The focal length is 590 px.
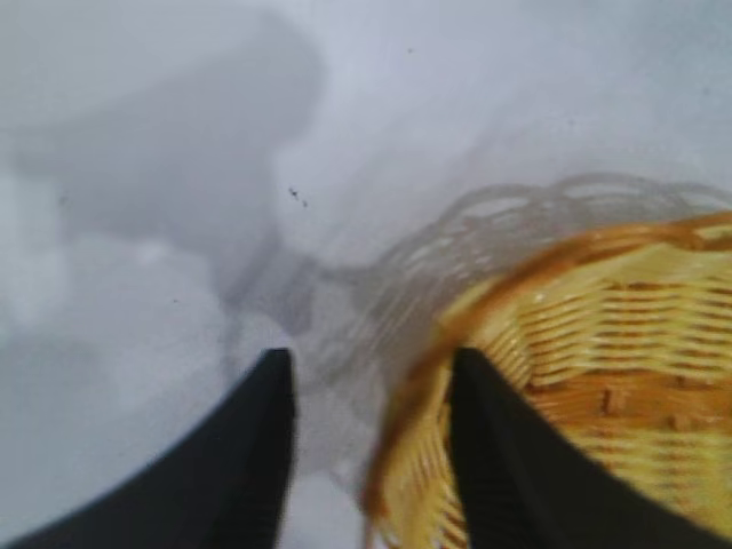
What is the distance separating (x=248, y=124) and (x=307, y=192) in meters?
0.022

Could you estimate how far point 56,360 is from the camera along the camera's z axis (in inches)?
5.86

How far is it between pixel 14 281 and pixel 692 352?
0.175 metres

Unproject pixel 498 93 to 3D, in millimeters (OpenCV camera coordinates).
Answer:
(32, -43, 154)

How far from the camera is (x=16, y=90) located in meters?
0.131

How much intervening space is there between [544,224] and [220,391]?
10.0cm

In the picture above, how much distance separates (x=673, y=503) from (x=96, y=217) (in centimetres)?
17.7

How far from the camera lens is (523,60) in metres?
0.153

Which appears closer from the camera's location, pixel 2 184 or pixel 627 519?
pixel 627 519

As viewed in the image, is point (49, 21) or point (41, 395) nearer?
point (49, 21)

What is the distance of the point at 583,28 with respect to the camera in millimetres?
153

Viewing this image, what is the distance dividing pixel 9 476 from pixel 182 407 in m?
0.046

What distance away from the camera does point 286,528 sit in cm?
17.2

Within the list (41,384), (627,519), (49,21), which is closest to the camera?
(627,519)

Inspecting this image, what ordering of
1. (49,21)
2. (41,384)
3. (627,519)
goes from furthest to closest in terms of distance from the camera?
(41,384) → (49,21) → (627,519)

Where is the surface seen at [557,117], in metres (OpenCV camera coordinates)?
(0.049, -0.038, 0.159)

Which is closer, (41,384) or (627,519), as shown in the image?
(627,519)

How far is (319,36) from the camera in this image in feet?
0.463

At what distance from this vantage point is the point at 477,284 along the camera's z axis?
0.164m

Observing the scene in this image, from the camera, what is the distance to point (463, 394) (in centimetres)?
11.1

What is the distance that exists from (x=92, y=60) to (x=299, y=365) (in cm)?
9.0

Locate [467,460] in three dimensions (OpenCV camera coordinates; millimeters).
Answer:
(17, 37, 110)

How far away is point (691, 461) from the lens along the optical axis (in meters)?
0.171
